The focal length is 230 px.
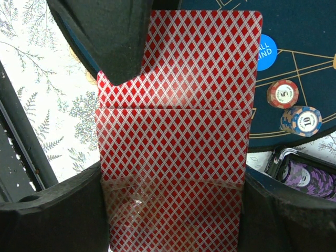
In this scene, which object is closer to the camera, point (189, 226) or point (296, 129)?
point (189, 226)

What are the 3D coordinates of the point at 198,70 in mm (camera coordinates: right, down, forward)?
(12, -22, 91)

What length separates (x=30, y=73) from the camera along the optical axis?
0.322m

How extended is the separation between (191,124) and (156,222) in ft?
0.162

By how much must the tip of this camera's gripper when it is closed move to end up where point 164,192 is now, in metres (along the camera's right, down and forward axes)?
(-0.003, 0.010, -0.048)

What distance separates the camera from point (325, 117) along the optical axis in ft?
1.088

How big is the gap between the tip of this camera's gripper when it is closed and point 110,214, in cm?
5.5

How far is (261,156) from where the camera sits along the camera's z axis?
13.41 inches

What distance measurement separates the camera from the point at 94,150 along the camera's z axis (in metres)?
0.337

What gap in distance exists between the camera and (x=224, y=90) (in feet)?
0.299

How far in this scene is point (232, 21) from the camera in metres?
0.085

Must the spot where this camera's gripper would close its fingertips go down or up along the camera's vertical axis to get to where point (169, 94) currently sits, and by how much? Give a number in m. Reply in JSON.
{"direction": "up", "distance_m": 0.033}

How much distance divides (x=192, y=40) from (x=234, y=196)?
0.068 metres

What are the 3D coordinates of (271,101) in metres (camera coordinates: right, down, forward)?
(0.146, -0.034, 0.316)

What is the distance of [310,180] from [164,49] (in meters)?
0.314

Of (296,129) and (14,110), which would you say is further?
(14,110)

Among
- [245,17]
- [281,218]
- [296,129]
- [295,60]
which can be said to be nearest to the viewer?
[281,218]

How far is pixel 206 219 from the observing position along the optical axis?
0.335 feet

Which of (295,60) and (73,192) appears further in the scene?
(295,60)

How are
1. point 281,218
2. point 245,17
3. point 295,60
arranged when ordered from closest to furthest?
point 281,218, point 245,17, point 295,60

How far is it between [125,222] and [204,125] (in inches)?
2.36

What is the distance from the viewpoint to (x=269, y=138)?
13.18 inches

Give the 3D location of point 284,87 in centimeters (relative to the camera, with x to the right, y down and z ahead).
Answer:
(16.2, -5.4, 31.3)

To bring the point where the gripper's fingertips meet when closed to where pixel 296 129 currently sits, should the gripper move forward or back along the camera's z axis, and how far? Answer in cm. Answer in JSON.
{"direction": "forward", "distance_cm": 15.1}

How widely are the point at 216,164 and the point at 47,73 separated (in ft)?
1.014

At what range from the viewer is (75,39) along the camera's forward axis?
315 millimetres

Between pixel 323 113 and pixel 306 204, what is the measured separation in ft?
1.097
